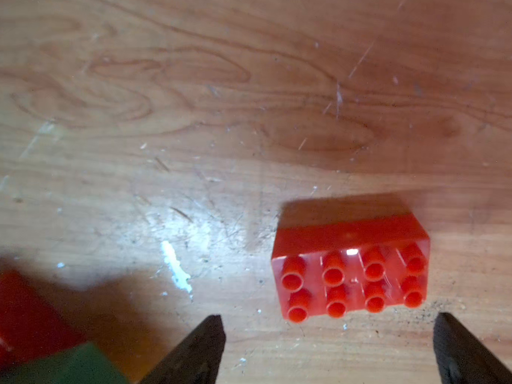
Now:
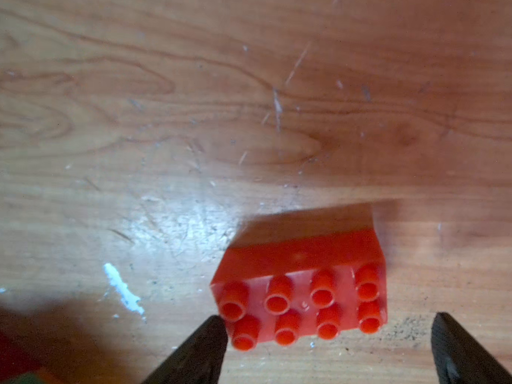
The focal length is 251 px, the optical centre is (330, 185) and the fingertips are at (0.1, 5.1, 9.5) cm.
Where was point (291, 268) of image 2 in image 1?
[344, 245]
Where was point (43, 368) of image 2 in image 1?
[86, 346]
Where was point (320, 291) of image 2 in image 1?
[373, 265]
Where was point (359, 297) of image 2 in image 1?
[407, 272]
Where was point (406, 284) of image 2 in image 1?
[437, 268]
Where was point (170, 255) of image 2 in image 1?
[224, 235]
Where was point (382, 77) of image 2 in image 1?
[432, 75]
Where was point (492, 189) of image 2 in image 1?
out of view
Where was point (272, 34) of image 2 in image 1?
[342, 33]
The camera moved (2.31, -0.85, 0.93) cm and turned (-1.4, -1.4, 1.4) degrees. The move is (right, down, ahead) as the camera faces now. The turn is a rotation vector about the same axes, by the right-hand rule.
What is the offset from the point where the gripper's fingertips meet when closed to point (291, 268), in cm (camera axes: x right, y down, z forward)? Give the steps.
Match in image 1: (344, 245)
Lens distortion: small
Corrected for the turn = (344, 245) rotated by (1.4, 1.4, -1.4) degrees = (351, 238)
Shift in x = 351 − 291 = 60 px
Pixels from centre = 351 − 330 = 21 px
Depth = (focal length × move right − pixels from centre × move ahead) / shift = (251 × 2.31 − 21 × 0.93) / 60 = (579.81 − 19.53) / 60 = 560.28 / 60 = 9.3 cm
Right of the camera ≈ -1.4 cm
Down from the camera ≈ 2.9 cm
From the fingertips = (right, down, depth) − fingertips = (-1.4, 2.9, 9.3) − (0.1, 5.1, 9.5) = (-1.5, -2.2, -0.2) cm
Would the fingertips close on that exact spot? no
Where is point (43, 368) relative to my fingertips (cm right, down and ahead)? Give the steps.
Match in image 1: (86, 346)
Lens distortion: small
Corrected for the turn = (86, 346) rotated by (1.4, 1.4, -1.4) degrees = (105, 340)
Shift in x = 105 − 43 = 62 px
Pixels from centre = 105 − 330 = -225 px
Depth = (focal length × move right − pixels from centre × move ahead) / shift = (251 × 2.31 − (-225) × 0.93) / 62 = (579.81 − (-209.25)) / 62 = 789.06 / 62 = 12.7 cm
Right of the camera ≈ -14.5 cm
Down from the camera ≈ 8.7 cm
From the fingertips = (right, down, depth) − fingertips = (-14.5, 8.7, 12.7) − (0.1, 5.1, 9.5) = (-14.6, 3.6, 3.2) cm
Would the fingertips close on that exact spot? no
